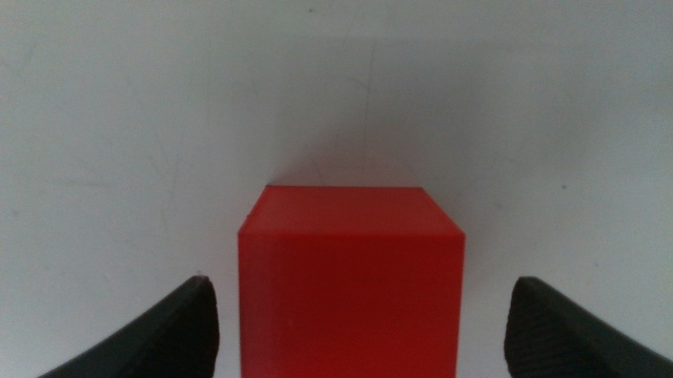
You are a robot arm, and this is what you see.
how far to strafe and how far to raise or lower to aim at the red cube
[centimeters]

0.3 centimeters to the left, then 2.0 centimeters up

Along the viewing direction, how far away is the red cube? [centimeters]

10.7 centimeters

